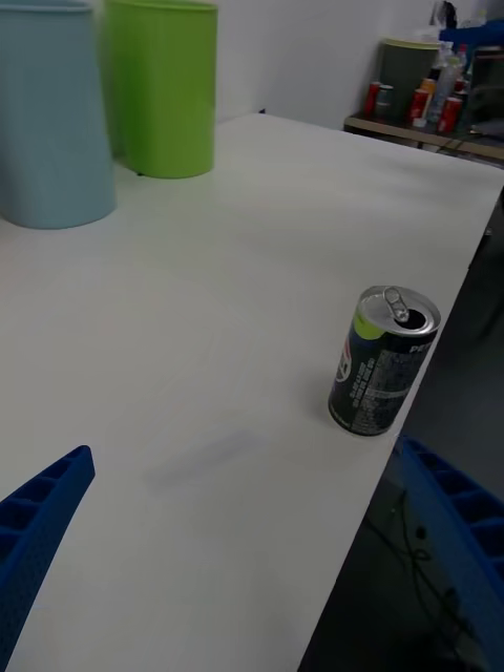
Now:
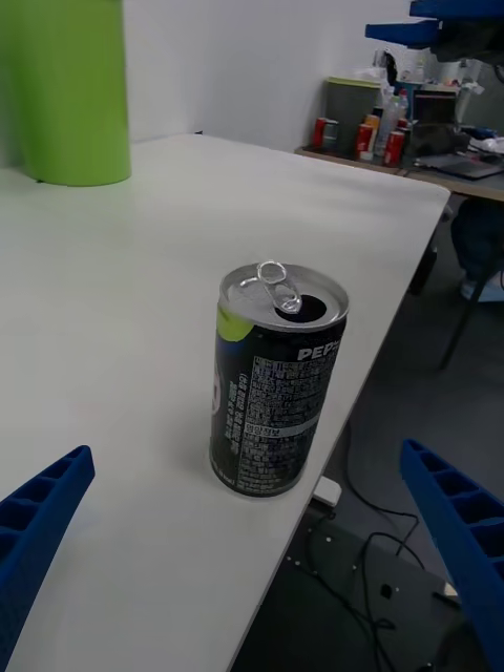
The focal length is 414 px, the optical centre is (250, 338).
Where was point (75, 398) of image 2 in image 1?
[229, 366]
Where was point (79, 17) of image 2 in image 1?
[185, 34]
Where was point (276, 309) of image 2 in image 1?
[394, 319]
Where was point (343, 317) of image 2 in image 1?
[438, 326]
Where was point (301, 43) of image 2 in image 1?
[361, 7]
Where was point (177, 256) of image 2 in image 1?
[273, 249]
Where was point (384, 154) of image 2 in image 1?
[439, 121]
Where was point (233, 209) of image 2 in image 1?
[309, 200]
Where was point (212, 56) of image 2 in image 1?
[277, 34]
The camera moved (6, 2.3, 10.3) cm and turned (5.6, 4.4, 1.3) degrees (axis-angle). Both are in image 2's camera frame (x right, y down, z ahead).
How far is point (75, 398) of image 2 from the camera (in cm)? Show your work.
In image 1: (229, 366)
Lens distortion: small
With the camera's turn undone = (229, 366) rotated by (-5.6, -4.4, -1.3) degrees = (198, 408)
Shift in x = 198 - 75 = 123 px
Pixels from centre = 198 - 250 = -52 px
Depth = (focal length × move right - pixels from centre × move ahead) / shift = (414 × 6 - (-52) × 10.3) / 123 = (2484 - (-535.6)) / 123 = 3019.6 / 123 = 24.5 cm
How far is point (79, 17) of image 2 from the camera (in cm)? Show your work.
In image 1: (185, 34)
Lens distortion: small
With the camera's turn undone = (185, 34) rotated by (-5.6, -4.4, -1.3) degrees = (151, 90)
Shift in y = 90 - 17 = 73 px
Pixels from centre = 90 - 338 = -248 px
Depth = (focal length × move down - pixels from centre × move ahead) / shift = (414 × 2.3 - (-248) × 10.3) / 73 = (952.2 - (-2554.4)) / 73 = 3506.6 / 73 = 48.0 cm
